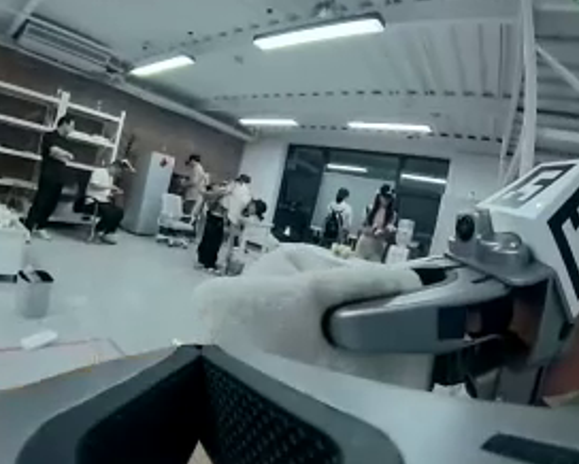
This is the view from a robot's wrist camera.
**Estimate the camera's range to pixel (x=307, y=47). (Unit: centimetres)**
338.5

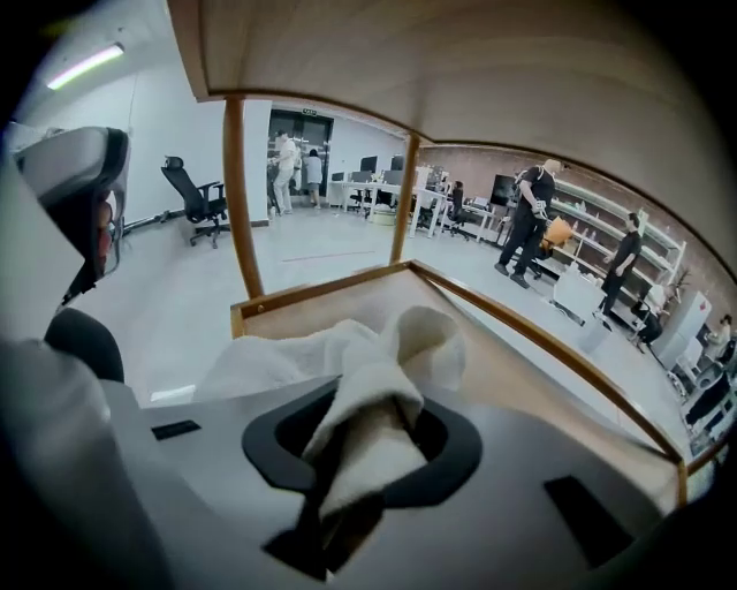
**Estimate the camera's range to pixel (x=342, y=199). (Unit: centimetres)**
498.2

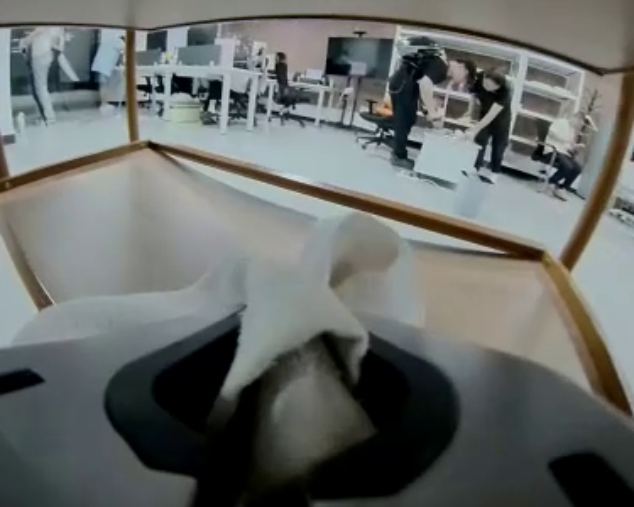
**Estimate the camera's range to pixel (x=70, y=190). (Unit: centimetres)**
23.7

